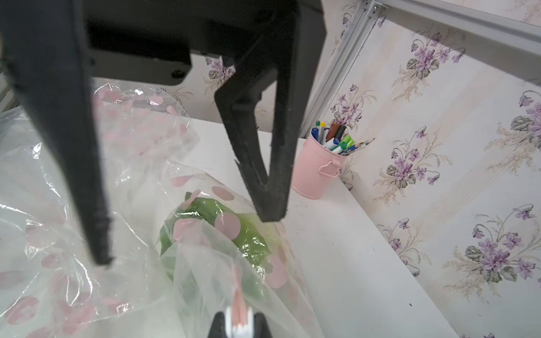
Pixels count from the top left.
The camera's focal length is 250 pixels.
Tell me the distance from the camera to the point at (326, 145).
about 21.3 in
Quick one: depth of the point at (230, 131)?
about 6.1 in
need distance the point at (365, 324) to the point at (344, 312)
about 1.3 in
What's the range from the camera to the point at (373, 105)?
about 27.0 in
Give me the direct distance from the point at (230, 131) to the point at (373, 105).
about 24.2 in
